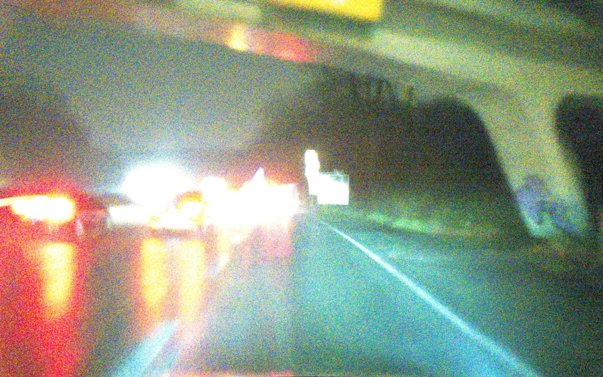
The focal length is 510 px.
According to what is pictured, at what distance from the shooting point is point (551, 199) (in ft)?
57.7

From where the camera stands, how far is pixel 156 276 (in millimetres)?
8996

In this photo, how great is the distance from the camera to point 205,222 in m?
16.2

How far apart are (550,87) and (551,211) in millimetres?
4184

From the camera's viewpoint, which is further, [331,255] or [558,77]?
[558,77]

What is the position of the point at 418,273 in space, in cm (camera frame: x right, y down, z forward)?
(206, 154, 929)

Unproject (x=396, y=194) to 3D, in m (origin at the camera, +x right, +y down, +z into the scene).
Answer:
(5.01, 0.50, 28.10)

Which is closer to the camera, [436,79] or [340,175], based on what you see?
[436,79]

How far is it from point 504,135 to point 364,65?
19.7ft

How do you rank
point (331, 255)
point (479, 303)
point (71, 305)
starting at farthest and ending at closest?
point (331, 255) > point (479, 303) > point (71, 305)

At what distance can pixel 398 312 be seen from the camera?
6420 mm

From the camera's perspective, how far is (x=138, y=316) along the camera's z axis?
19.4 ft

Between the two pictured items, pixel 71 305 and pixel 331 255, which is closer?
pixel 71 305

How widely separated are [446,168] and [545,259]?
14.2 meters

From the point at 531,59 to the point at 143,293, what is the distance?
14192 millimetres

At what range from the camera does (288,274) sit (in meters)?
9.06

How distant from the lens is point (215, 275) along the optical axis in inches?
358

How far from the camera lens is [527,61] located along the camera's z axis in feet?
53.6

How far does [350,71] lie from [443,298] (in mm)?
10172

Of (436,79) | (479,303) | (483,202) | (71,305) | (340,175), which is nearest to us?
(71,305)

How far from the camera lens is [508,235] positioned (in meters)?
19.9

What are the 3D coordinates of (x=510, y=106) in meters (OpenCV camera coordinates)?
(6.63, -2.44, 16.45)

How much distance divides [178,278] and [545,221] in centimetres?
1462
